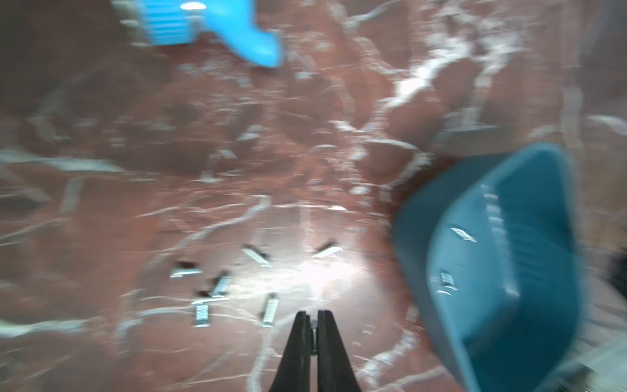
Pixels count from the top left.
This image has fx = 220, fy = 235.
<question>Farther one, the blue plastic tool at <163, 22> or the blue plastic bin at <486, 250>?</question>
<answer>The blue plastic bin</answer>
